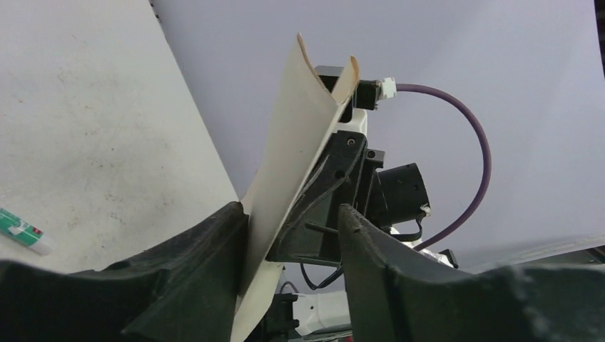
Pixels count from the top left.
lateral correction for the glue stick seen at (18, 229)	left
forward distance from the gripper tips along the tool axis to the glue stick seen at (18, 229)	78mm
